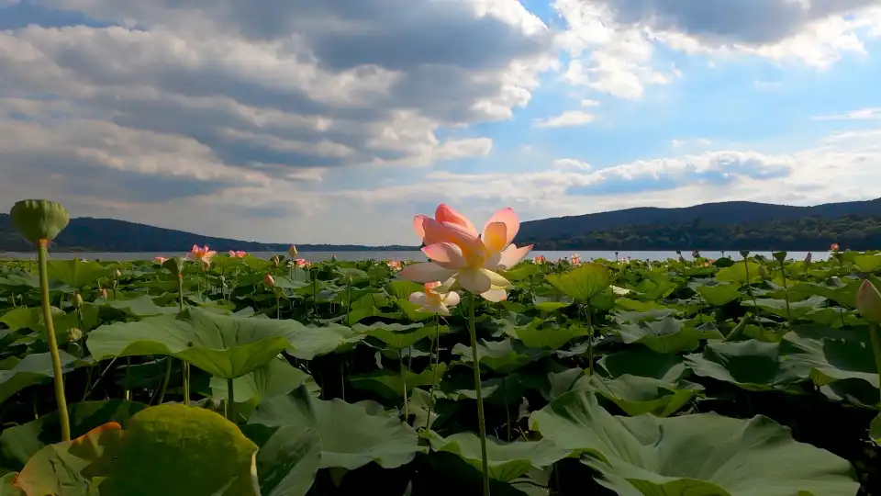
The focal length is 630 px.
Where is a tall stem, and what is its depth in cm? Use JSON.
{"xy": [51, 340], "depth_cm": 85.4}
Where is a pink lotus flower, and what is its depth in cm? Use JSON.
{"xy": [467, 251], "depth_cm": 104.3}
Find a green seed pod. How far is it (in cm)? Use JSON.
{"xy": [39, 219], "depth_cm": 93.0}
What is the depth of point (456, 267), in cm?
104.6
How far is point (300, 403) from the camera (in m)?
1.375
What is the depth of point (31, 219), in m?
0.924
